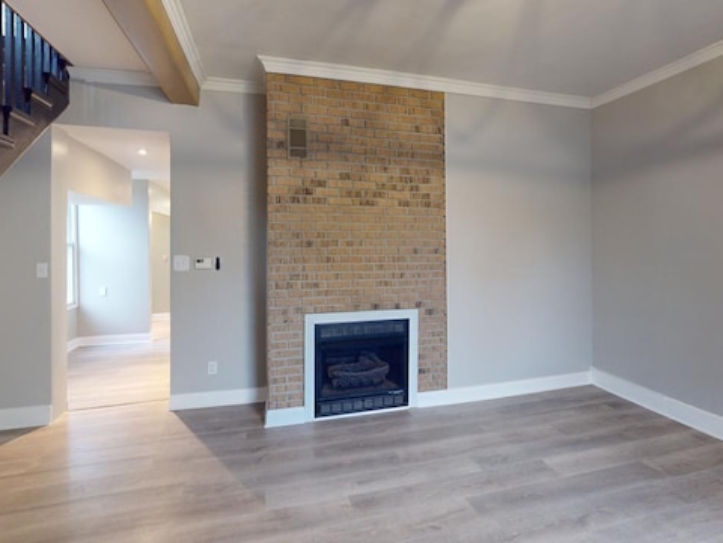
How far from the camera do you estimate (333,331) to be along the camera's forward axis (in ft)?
10.1

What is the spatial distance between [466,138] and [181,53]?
235 centimetres

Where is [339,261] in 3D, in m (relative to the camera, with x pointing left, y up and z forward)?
(0.18, 0.08, 3.09)

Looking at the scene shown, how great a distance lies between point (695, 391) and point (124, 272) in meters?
6.70

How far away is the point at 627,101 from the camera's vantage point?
3430 mm

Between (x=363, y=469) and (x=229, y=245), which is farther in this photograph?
(x=229, y=245)

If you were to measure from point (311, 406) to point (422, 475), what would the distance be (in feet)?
3.53

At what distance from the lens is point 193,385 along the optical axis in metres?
3.16

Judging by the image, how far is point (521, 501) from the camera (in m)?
2.06

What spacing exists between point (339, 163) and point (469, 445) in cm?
231

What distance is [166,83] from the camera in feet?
8.76

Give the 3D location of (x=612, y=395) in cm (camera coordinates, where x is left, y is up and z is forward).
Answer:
(-230, -114, 354)

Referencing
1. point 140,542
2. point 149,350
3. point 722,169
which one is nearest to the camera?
point 140,542

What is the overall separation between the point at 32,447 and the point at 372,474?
2325 millimetres

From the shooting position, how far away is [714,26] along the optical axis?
8.26 feet

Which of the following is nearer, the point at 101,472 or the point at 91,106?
the point at 101,472

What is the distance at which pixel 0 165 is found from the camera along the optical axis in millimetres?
2041

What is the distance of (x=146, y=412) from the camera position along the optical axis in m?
3.10

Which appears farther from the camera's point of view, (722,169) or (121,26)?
(722,169)

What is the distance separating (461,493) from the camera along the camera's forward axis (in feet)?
6.94

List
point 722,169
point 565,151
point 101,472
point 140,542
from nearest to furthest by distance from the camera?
point 140,542 < point 101,472 < point 722,169 < point 565,151

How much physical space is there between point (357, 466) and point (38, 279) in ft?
9.07

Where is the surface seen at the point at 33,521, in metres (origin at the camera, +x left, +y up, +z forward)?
(1.64, -1.25, 1.85)
